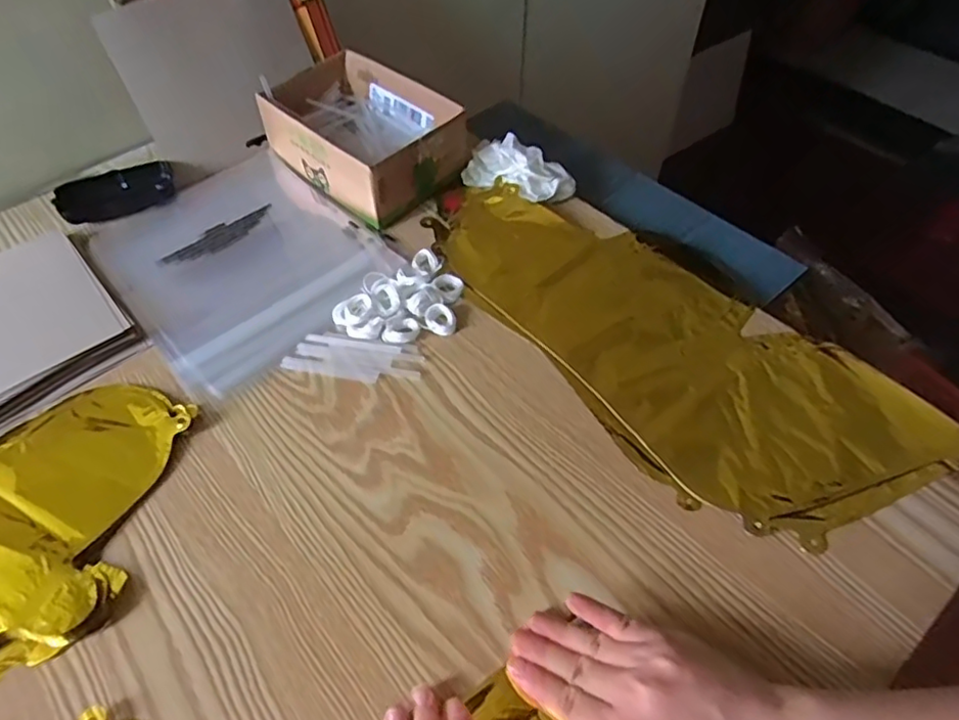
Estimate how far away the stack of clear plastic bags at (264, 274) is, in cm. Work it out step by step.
Edges: (185, 388), (382, 241)
Actual span ≈ 22.7 cm
Span in the image = √((382 - 185)² + (388 - 241)²) = 246 px
Focal length ≈ 620 px
Depth = focal length · actual span / span in the image = 620 · 22.7 / 246 = 57.2 cm
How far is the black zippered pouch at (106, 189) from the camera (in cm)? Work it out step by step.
Edges: (56, 209), (174, 178)
Actual span ≈ 12.2 cm
Span in the image = √((174 - 56)² + (209 - 178)²) = 122 px
Depth = focal length · actual span / span in the image = 620 · 12.2 / 122 = 62.0 cm
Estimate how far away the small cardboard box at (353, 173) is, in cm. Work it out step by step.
Edges: (290, 77), (445, 187)
Actual span ≈ 19.1 cm
Span in the image = √((445 - 290)² + (187 - 77)²) = 190 px
Depth = focal length · actual span / span in the image = 620 · 19.1 / 190 = 62.3 cm
